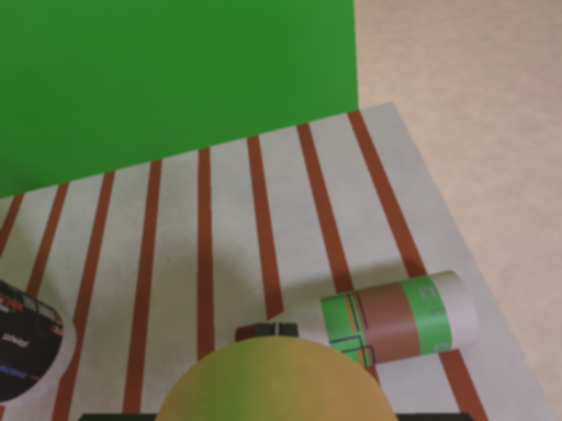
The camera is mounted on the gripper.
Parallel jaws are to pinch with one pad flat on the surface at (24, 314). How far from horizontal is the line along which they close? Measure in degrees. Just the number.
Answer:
0
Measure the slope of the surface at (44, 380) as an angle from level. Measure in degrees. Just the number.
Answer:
89
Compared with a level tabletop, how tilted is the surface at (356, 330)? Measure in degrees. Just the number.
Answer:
22
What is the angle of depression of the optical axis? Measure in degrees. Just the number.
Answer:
52
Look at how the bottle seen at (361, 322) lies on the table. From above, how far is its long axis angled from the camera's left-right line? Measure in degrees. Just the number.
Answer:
8
